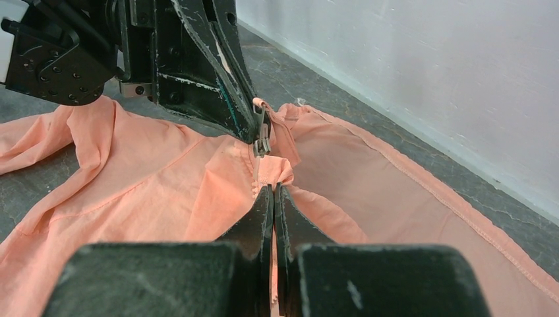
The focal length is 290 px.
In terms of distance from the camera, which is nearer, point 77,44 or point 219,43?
point 219,43

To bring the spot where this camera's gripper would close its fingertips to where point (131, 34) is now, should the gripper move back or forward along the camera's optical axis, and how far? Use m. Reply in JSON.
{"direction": "forward", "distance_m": 0.028}

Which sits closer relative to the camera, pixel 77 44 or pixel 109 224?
pixel 77 44

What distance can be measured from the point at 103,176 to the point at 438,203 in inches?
15.48

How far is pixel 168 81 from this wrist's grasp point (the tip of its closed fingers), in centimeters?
10.5

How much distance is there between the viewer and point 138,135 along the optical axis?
36.7 centimetres

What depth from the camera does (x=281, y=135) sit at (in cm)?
17.7

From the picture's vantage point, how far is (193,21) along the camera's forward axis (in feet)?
0.530

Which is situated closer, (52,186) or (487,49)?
(487,49)

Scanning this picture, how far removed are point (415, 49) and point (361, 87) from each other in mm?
107

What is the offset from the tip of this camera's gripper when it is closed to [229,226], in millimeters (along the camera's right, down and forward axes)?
(-48, 52, 143)

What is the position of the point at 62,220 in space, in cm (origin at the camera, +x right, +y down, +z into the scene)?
(-22.5, 6.3, 29.5)

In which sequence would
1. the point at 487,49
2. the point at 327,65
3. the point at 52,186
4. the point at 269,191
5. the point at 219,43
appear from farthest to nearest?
the point at 327,65 → the point at 52,186 → the point at 487,49 → the point at 219,43 → the point at 269,191

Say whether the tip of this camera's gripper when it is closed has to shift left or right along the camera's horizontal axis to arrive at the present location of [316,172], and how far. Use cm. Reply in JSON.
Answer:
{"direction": "right", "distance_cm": 4.8}

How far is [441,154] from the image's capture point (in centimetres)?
36.7

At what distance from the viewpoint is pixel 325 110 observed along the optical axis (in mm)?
422

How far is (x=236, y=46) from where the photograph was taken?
0.176 m

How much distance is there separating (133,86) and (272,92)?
28.2cm

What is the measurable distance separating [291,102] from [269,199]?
0.328m

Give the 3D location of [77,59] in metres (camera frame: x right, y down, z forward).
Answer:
(-0.162, -0.081, 0.228)

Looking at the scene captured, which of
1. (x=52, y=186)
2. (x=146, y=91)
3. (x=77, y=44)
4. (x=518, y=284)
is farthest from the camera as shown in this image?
(x=52, y=186)

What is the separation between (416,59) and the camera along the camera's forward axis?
0.370m

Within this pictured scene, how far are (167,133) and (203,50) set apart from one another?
0.778ft

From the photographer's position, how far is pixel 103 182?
13.23 inches

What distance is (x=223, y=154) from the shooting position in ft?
1.150

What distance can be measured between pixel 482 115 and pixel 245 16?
1.636 ft

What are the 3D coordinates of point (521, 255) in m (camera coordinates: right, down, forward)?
(0.239, 0.094, 0.278)
